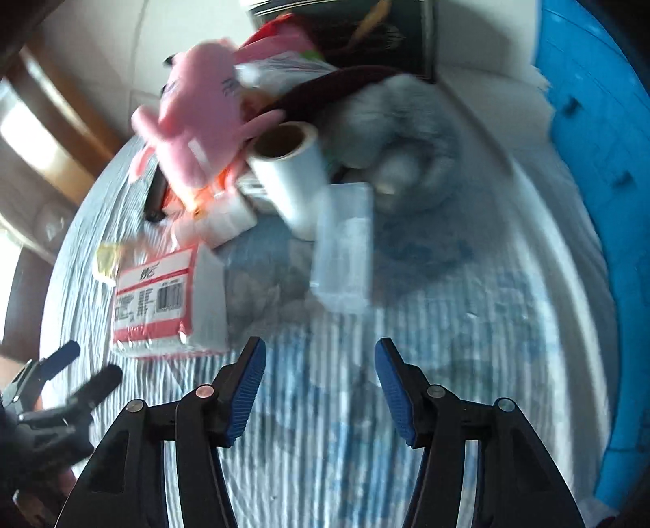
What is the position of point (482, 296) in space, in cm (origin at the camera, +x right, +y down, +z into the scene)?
(12.9, 1.5, 17.1)

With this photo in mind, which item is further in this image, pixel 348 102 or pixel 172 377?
pixel 172 377

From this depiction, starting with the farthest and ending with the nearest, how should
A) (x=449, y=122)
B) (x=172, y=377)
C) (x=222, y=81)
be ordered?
(x=172, y=377) > (x=449, y=122) > (x=222, y=81)

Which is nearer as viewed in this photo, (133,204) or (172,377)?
(172,377)

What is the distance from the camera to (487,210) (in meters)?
0.194

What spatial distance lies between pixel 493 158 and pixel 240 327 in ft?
1.044

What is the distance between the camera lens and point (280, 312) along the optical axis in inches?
7.96

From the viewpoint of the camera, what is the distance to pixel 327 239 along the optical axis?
0.528 feet

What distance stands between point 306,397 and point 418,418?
12.6 cm

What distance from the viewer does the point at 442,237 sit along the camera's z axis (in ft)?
0.643

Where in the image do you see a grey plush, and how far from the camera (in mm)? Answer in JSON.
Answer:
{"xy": [406, 150], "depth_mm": 165}

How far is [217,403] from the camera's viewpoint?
0.228ft

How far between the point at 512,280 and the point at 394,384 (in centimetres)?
16.3

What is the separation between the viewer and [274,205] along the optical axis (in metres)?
0.217

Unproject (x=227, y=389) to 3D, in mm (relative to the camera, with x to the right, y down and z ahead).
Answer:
(-32, 38, 76)

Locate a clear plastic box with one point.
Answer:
(345, 247)

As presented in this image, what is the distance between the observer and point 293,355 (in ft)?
0.615

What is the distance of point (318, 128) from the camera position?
0.536ft

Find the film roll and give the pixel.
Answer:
[288, 171]

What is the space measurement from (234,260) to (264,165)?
10.7 cm
